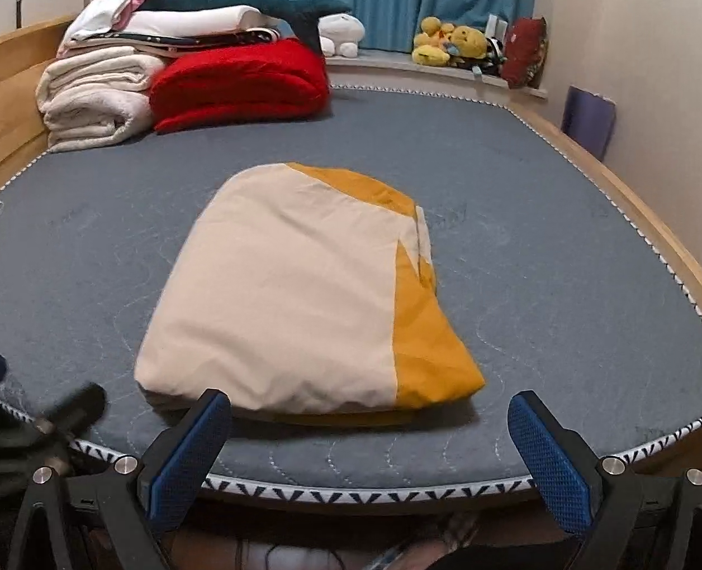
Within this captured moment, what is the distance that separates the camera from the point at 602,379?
0.328m

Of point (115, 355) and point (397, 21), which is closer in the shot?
point (115, 355)

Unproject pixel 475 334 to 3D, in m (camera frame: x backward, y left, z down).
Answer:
(-0.383, -0.145, 0.058)

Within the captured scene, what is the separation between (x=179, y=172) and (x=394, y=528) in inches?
34.29

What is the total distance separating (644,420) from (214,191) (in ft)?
2.625

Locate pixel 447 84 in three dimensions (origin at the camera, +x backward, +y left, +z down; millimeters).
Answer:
(-1311, -420, -903)

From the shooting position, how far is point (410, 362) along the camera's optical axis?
0.277 metres

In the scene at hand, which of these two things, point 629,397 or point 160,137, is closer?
point 629,397

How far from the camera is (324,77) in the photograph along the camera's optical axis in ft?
3.290

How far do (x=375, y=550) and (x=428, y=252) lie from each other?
0.512 metres

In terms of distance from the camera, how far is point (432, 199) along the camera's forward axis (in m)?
0.623

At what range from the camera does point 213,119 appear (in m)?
0.946

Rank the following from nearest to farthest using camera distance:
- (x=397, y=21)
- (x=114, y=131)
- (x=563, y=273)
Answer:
(x=563, y=273) → (x=114, y=131) → (x=397, y=21)

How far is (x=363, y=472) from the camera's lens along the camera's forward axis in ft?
0.869

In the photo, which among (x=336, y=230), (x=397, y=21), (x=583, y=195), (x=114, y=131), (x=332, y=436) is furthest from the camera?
(x=397, y=21)

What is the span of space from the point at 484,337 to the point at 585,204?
56.5cm

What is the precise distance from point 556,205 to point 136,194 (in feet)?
3.043

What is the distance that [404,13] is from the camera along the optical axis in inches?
61.87

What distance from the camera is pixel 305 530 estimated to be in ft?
1.633

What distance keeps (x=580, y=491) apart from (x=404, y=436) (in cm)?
24.2

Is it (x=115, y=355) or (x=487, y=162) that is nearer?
(x=115, y=355)

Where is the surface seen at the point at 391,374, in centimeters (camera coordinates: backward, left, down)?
(-26.5, -3.2, 7.1)

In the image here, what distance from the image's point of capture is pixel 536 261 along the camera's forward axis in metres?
0.495
